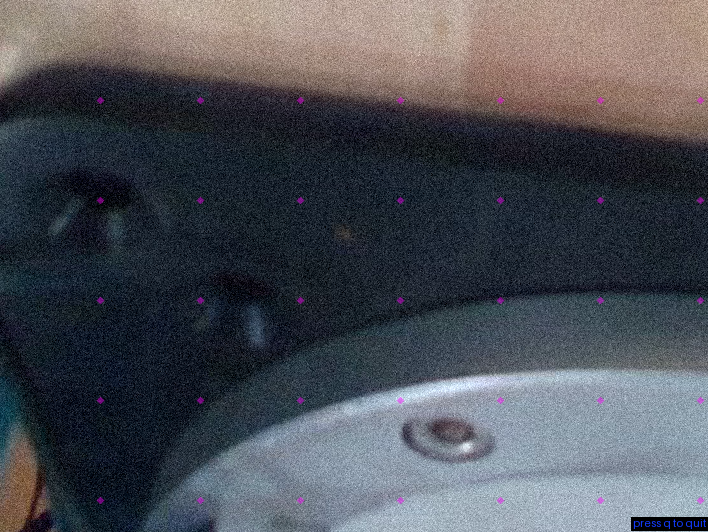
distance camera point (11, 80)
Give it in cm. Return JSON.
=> {"answer_cm": 13.8}
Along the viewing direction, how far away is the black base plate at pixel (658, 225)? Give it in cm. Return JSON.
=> {"answer_cm": 12.8}
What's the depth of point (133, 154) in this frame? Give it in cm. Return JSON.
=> {"answer_cm": 13.3}
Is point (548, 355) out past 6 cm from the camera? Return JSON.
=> {"answer": true}
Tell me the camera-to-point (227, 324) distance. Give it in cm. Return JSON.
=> {"answer_cm": 14.9}
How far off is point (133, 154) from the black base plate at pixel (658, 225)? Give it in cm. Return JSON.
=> {"answer_cm": 4.5}
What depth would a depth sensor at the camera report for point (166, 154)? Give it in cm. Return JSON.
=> {"answer_cm": 13.3}
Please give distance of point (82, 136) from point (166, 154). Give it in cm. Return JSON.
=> {"answer_cm": 0.7}
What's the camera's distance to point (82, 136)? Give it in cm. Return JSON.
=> {"answer_cm": 13.3}
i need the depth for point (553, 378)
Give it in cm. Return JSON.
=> {"answer_cm": 13.2}
